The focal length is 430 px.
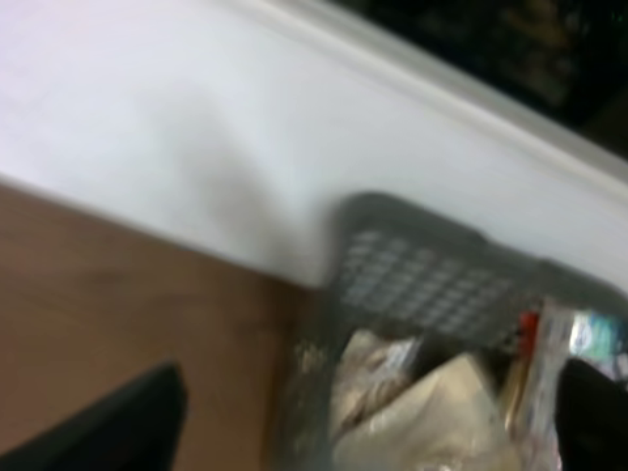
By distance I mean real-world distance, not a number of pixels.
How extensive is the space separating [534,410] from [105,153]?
0.589 metres

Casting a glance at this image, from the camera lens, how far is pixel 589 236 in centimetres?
50.6

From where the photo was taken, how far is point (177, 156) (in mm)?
508

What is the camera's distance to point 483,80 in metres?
0.438

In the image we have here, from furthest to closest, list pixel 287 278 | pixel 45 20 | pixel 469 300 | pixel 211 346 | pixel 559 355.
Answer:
pixel 287 278 → pixel 211 346 → pixel 469 300 → pixel 559 355 → pixel 45 20

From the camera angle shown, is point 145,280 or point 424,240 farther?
point 145,280

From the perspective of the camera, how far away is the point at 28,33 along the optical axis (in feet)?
1.378

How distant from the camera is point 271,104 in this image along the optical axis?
0.436m

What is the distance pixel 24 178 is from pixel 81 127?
0.146 metres

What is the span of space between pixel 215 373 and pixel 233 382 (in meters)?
0.026

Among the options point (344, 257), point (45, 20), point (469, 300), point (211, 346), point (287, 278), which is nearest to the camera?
point (344, 257)

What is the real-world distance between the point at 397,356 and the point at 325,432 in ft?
0.890

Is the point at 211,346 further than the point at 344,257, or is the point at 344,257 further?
the point at 211,346

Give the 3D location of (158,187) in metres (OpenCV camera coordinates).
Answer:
(-0.195, -0.060, 0.552)

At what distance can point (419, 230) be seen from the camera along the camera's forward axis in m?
0.435

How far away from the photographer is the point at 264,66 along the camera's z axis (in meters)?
0.406

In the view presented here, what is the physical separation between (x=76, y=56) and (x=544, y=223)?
54.4cm

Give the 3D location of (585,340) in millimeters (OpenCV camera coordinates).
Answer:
(302, 117, 449)

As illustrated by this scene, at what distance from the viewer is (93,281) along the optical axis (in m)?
0.554

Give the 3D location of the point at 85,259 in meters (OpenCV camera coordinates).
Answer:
(-0.293, 0.031, 0.568)

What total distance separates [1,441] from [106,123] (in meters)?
0.337

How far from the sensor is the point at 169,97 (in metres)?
0.450
